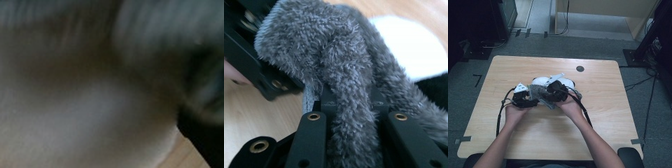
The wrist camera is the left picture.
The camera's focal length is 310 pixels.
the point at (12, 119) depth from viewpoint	8 centimetres
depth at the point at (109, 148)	9 centimetres
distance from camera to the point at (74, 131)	8 centimetres
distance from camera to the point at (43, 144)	8 centimetres
